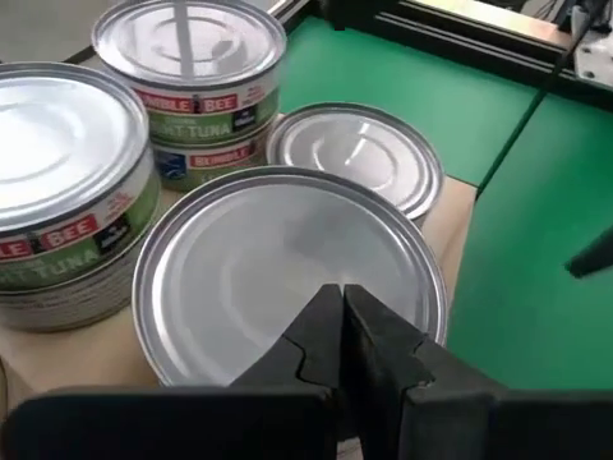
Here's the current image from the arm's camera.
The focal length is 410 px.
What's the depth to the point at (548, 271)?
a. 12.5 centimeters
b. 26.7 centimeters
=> b
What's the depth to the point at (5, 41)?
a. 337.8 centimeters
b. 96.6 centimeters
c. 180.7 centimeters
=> c
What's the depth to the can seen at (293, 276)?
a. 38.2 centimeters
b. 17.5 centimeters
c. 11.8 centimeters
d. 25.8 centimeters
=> c
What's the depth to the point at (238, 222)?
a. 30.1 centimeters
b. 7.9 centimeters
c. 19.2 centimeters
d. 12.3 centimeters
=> d
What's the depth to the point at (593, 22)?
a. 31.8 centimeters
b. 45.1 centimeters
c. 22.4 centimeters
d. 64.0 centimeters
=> b
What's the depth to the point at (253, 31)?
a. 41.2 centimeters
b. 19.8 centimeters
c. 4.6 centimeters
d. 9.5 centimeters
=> b
